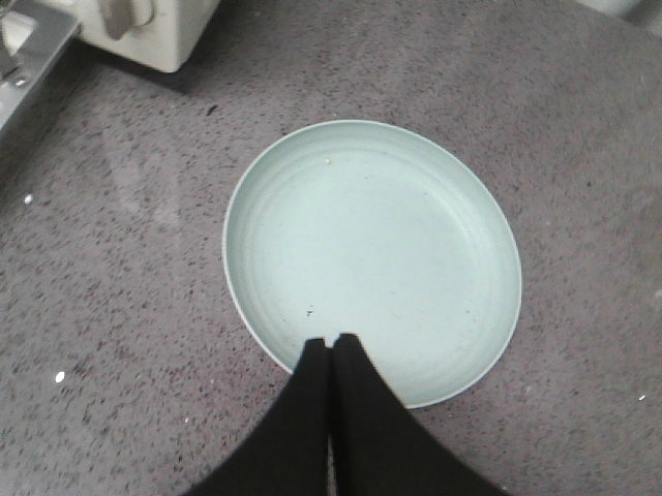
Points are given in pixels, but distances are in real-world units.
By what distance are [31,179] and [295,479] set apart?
322 millimetres

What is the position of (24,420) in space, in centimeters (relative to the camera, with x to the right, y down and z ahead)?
(-16.1, 9.5, 26.4)

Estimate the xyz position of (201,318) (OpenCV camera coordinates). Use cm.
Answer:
(-8.2, 5.0, 31.0)

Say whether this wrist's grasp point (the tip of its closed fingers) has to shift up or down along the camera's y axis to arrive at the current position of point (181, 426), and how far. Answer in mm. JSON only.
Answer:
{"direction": "down", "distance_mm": 73}

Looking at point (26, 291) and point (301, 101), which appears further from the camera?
point (301, 101)

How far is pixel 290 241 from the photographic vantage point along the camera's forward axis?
13.51 inches

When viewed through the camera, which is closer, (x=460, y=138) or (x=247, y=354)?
(x=247, y=354)

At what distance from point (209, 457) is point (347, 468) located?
233mm

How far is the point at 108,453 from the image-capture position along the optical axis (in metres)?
0.27

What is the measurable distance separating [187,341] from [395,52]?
0.31 metres

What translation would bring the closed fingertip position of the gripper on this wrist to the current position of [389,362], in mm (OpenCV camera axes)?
(34, 48, 207)

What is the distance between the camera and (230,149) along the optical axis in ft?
1.20

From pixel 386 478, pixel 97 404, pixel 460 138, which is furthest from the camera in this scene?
pixel 460 138

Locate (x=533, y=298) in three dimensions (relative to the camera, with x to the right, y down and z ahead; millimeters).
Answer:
(149, 46, 382)

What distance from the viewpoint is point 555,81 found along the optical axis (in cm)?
49.7

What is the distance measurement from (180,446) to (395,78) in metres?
0.33

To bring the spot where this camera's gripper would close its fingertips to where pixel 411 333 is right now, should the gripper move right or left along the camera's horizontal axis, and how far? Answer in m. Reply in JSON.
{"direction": "right", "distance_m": 0.050}

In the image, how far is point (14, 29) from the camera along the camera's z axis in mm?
316

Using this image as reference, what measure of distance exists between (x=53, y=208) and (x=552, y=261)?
0.36 m

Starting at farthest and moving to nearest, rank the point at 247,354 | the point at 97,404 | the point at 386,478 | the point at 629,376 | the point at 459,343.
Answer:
the point at 629,376
the point at 459,343
the point at 247,354
the point at 97,404
the point at 386,478

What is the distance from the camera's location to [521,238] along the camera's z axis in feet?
1.32

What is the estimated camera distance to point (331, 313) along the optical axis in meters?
0.33

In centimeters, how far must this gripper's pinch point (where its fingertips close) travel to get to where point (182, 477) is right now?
20.0

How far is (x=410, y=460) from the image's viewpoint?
6.8 cm

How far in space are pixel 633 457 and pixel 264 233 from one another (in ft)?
0.96

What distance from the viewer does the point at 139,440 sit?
0.27 m

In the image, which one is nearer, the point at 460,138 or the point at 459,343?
the point at 459,343
